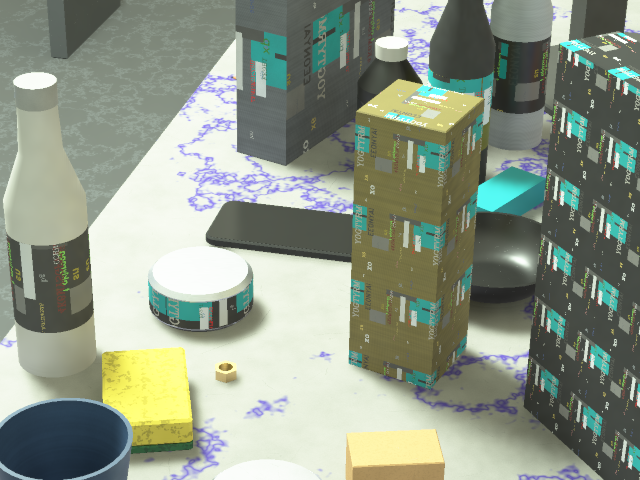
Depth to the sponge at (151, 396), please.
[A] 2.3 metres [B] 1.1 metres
[B]
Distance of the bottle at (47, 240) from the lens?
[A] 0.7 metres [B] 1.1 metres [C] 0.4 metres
[B]
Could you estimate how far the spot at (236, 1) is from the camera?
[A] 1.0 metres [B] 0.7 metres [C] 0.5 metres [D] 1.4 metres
[D]
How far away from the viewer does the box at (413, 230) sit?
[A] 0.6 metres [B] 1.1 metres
[B]
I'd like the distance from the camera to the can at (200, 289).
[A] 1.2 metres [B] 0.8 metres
[A]
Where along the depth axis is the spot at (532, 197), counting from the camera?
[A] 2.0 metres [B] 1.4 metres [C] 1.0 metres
[B]
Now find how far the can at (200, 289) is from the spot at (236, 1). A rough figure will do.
0.3 metres
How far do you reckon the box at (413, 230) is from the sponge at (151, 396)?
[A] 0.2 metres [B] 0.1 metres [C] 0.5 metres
[A]
